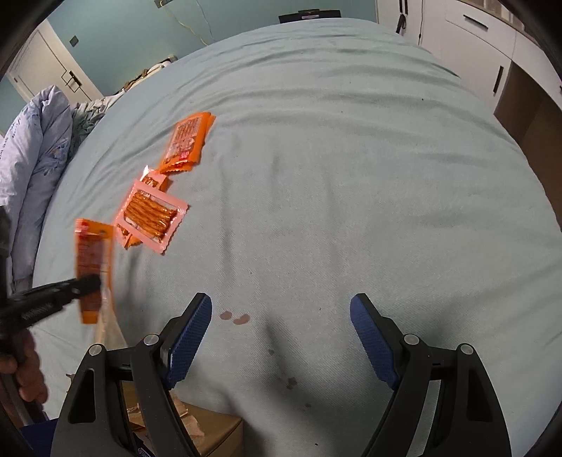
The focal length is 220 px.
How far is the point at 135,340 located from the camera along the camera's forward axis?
17.9 centimetres

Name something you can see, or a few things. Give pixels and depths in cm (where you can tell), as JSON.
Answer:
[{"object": "orange packet", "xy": [186, 142], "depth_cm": 25.9}, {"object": "cardboard box", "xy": [210, 432]}, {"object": "bundled quilt", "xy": [31, 158]}]

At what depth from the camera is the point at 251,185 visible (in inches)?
8.35

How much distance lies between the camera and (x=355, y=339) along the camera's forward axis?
0.139 meters

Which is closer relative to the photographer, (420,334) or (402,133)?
(420,334)

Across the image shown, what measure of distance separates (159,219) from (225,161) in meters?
0.102

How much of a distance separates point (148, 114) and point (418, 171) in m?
0.534

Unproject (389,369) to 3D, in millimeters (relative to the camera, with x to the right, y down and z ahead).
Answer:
(41, 49, 62)

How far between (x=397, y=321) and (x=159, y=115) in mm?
513

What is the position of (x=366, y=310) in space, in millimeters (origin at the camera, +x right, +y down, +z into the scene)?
(42, 34, 94)

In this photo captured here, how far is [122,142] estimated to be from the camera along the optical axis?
0.352 metres

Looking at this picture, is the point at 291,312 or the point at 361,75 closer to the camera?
the point at 291,312

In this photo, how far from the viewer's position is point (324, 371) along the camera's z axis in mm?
136

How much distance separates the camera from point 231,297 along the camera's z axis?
0.572 ft

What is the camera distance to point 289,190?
0.199m

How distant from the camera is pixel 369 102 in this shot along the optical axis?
0.224 meters

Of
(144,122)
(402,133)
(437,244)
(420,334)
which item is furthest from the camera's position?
(144,122)

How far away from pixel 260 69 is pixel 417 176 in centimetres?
35.1
